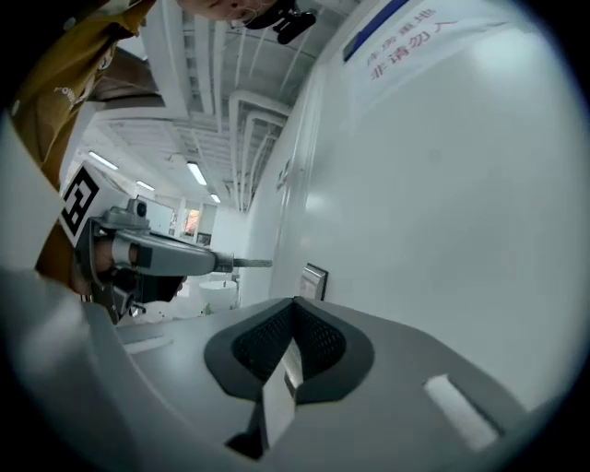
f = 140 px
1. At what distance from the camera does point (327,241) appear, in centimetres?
Point (327,241) appears at a camera distance of 25.2 cm.
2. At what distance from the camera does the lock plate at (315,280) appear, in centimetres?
The lock plate at (315,280) appears at a camera distance of 23.5 cm.
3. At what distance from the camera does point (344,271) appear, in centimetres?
Point (344,271) appears at a camera distance of 19.5 cm.
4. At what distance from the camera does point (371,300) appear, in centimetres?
Point (371,300) appears at a camera distance of 14.0 cm.
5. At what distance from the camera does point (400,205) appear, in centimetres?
Point (400,205) appears at a camera distance of 13.3 cm.
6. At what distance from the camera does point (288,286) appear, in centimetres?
Point (288,286) appears at a camera distance of 36.8 cm.
